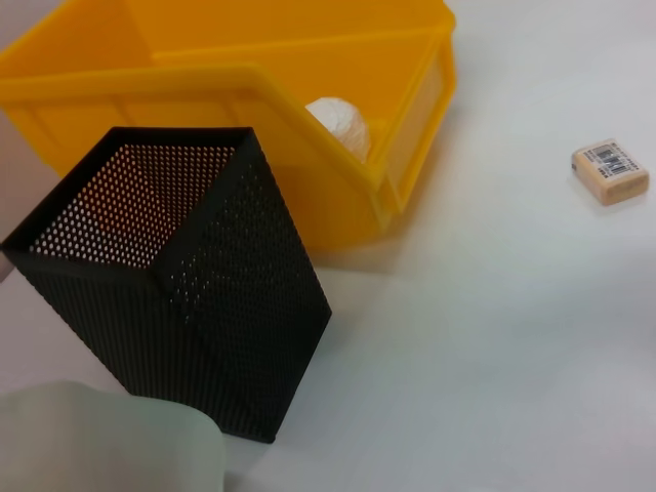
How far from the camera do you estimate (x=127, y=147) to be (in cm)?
26.5

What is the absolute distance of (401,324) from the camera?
28.5 cm

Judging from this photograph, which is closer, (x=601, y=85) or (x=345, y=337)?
(x=345, y=337)

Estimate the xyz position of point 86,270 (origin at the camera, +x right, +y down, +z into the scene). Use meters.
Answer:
(-0.076, 0.007, 0.204)

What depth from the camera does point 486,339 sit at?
0.27 m

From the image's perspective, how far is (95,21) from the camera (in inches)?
15.32

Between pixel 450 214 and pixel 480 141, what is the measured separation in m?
0.06

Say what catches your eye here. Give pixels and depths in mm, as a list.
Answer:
- paper ball (338, 123): 336 mm
- pen holder (174, 308): 202 mm
- bin (256, 92): 251 mm
- eraser (610, 172): 296 mm

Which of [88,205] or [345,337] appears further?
[345,337]

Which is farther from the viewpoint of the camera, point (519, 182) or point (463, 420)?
point (519, 182)

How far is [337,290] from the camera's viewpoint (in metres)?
0.31

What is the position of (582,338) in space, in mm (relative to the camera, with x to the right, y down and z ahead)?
(105, 36, 253)

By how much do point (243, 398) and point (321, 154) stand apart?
0.10 metres

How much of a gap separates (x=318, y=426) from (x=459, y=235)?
12.1cm

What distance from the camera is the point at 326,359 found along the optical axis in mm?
284

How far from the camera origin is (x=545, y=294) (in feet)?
0.90

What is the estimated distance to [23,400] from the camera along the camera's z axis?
241mm

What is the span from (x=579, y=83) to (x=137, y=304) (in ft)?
0.96
